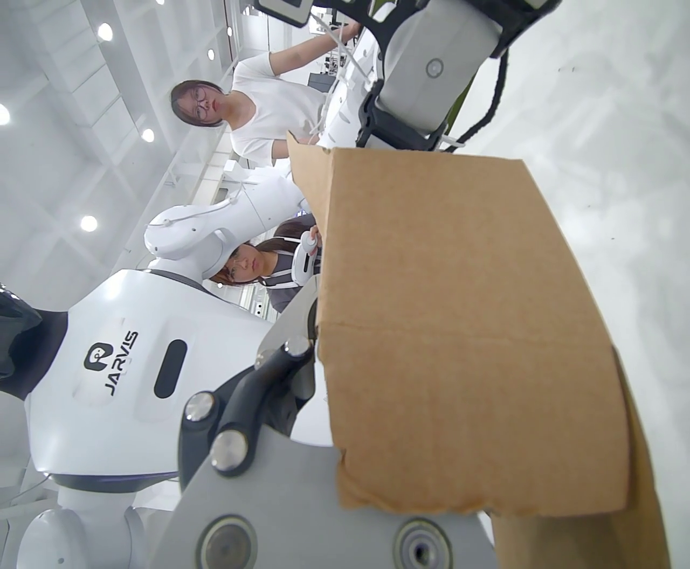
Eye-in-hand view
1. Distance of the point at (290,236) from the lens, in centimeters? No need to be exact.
Approximately 98 centimeters.
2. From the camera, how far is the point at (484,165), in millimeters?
It's roughly 99 millimeters from the lens.
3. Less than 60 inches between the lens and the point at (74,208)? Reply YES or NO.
NO
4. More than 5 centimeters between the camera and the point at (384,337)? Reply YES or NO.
YES
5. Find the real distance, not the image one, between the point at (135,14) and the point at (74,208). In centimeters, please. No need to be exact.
Somewhere around 322 centimeters.
